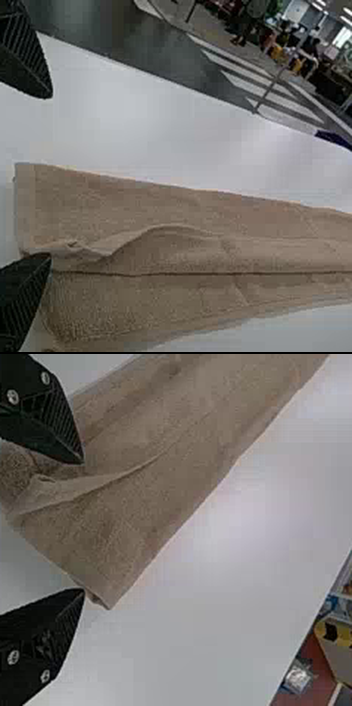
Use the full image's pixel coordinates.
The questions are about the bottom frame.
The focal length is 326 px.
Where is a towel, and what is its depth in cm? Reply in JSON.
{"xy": [135, 497], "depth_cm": 29.5}
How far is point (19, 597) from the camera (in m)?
0.252
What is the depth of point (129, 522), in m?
0.292
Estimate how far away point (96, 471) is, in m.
0.269
